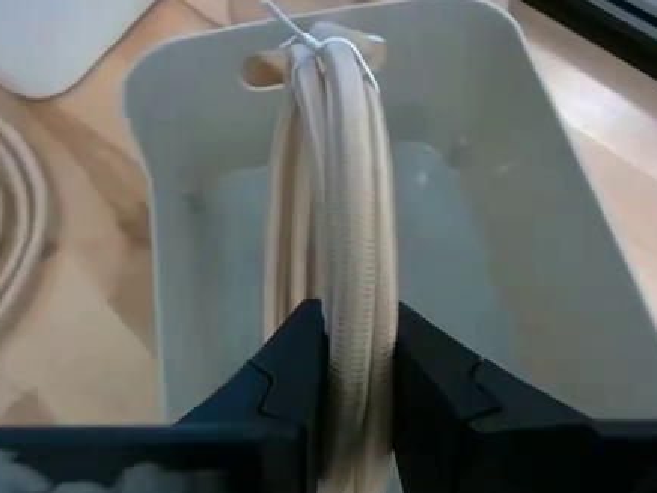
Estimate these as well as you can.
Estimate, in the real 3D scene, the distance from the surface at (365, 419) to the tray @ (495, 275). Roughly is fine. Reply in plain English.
The distance separating the surface at (365, 419) and the tray @ (495, 275) is roughly 14 centimetres.

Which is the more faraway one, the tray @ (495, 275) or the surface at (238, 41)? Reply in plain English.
Of the pair the tray @ (495, 275) and the surface at (238, 41), the one farther out is the tray @ (495, 275).

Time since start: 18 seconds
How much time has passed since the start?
18 seconds have passed since the start.

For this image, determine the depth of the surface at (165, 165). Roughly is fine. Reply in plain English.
In this image, the depth of the surface at (165, 165) is roughly 19 centimetres.

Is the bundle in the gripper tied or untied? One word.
Tied

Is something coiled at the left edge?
Yes, a pale coil is partly visible at the left edge.

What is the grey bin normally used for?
It is normally used for holding or carrying things.

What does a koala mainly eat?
A koala mainly eats eucalyptus leaves.

